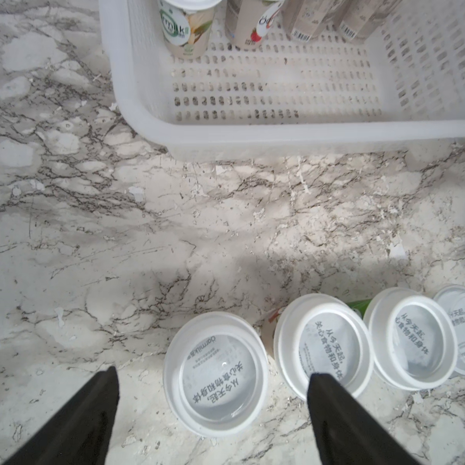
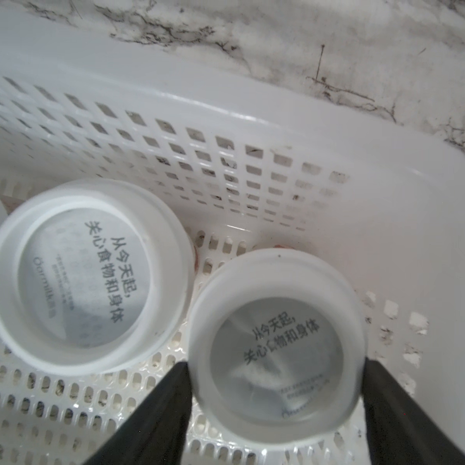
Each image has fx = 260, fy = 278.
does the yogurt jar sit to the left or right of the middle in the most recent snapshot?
Left

